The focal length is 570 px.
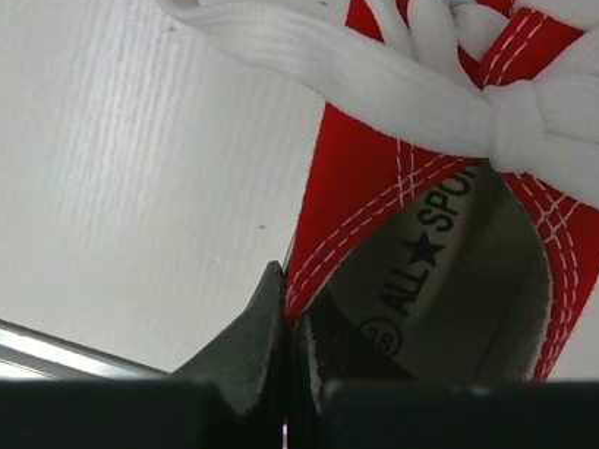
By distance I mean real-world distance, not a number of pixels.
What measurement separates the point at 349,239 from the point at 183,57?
6.66 inches

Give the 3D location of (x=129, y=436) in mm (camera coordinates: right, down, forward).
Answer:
(-10, 12, 33)

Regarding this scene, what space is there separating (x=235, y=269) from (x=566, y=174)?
0.198m

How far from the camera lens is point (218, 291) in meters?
0.283

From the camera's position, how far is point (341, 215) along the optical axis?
108 mm

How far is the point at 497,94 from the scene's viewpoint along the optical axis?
0.098 meters

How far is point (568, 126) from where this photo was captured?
0.096 meters

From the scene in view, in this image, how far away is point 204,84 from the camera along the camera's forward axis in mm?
251

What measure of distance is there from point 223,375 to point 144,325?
22.6 centimetres

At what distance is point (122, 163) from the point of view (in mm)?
264

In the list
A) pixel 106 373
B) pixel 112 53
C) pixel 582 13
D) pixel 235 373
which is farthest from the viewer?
pixel 106 373

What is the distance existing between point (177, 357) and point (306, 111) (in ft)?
0.465

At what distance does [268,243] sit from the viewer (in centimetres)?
27.3

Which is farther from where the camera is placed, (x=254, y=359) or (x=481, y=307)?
(x=481, y=307)

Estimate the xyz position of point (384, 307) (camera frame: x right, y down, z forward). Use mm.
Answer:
(19, 18, 126)

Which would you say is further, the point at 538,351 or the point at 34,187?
the point at 34,187

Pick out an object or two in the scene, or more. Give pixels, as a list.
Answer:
- red shoe (419, 154)

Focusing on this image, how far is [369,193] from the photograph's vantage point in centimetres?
10.7
